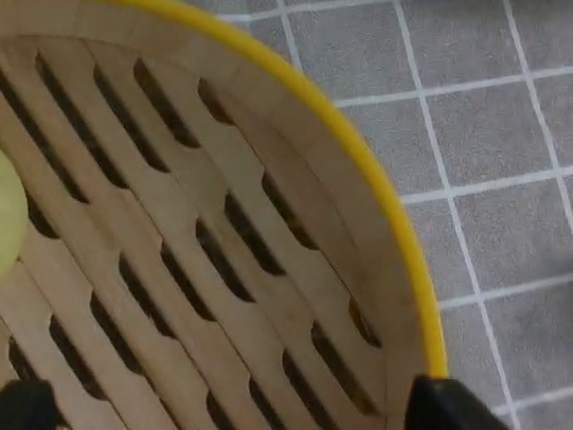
camera depth of point x=305, y=245 (centimetres)	30.9
point x=162, y=383 depth estimate (centimetres)	28.8
closest to lens, point x=521, y=422 or point x=247, y=235	point x=247, y=235
camera depth of point x=449, y=299 (centimetres)	36.8
point x=162, y=383 distance from point x=305, y=245 (centimetres)	6.4
point-to-point distance point x=449, y=299–point x=357, y=57 (centimetres)	9.9
dist point x=247, y=235 to point x=290, y=179 (centimetres)	2.3
greater camera distance (point x=290, y=179, point x=357, y=57)	point x=357, y=57
